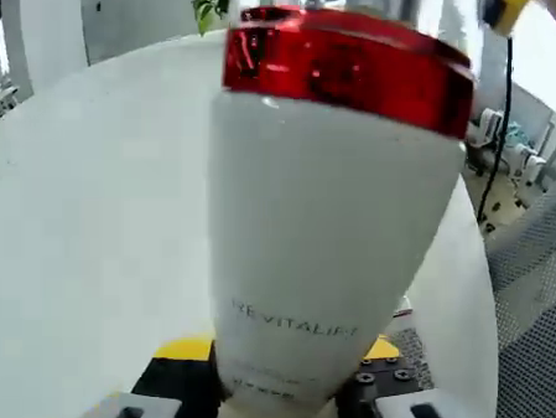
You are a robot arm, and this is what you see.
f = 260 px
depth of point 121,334 About 11.5 cm.
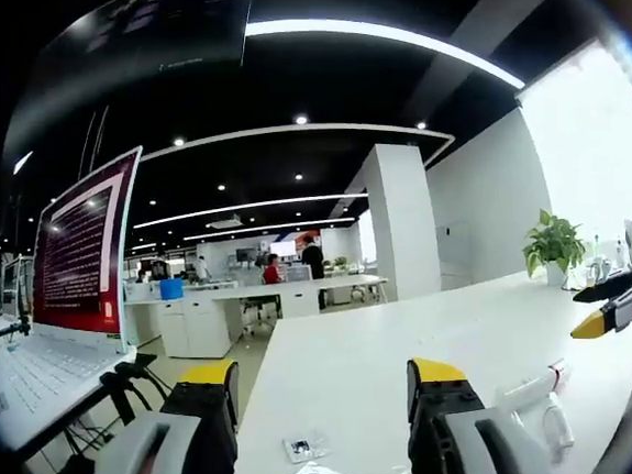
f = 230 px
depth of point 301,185 About 453.1 cm.
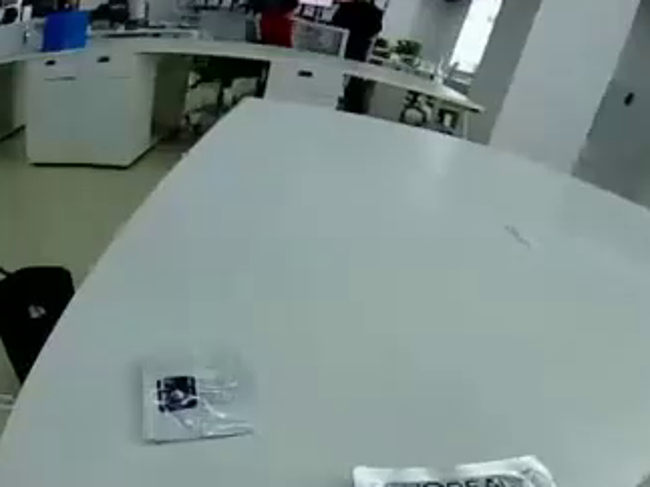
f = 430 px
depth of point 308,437 About 20.7 cm.
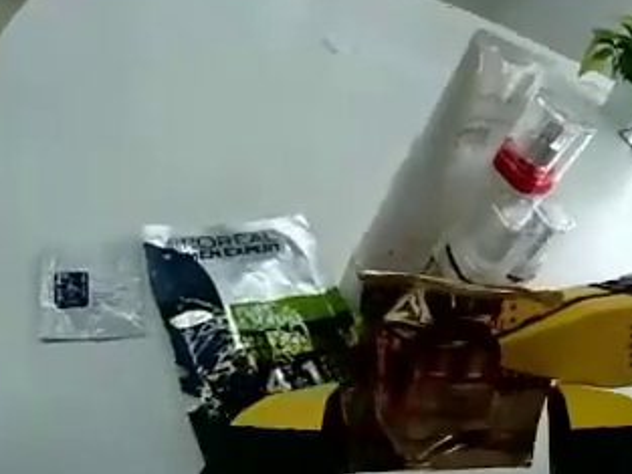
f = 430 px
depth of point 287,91 About 43.5 cm.
